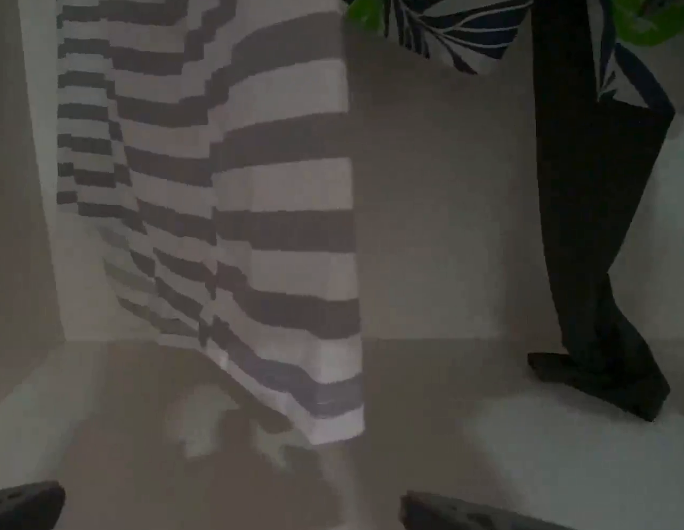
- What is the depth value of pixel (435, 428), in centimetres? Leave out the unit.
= 49.0
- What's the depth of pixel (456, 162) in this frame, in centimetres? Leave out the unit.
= 67.7
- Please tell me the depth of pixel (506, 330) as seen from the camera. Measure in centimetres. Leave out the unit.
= 73.3
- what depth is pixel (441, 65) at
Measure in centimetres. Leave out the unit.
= 65.0
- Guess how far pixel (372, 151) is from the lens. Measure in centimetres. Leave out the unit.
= 66.3
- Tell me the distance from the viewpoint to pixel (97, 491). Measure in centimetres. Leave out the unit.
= 35.9
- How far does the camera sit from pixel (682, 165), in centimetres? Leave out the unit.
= 68.8
